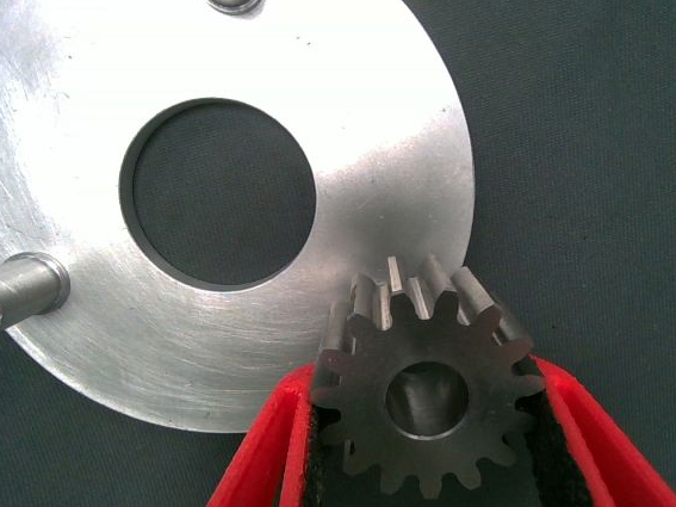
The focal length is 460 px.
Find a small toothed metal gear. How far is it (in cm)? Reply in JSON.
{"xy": [421, 359], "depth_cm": 7.9}
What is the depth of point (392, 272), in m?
0.11
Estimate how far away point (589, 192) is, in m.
0.13
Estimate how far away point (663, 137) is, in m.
0.13
